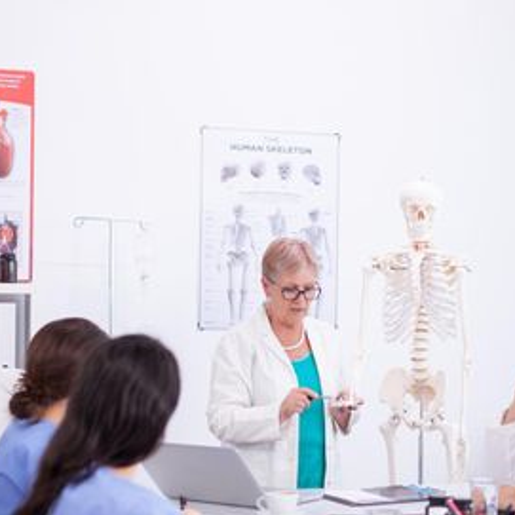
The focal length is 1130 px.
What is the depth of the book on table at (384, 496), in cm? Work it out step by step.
Endpoints: (325, 498), (444, 491)
Physical size ≈ 34.4 cm
Size in pixels = √((444 − 325)² + (498 − 491)²) = 119 px
Distance = focal length × physical size / size in pixels = 1130 × 34.4 / 119 = 326.7 cm
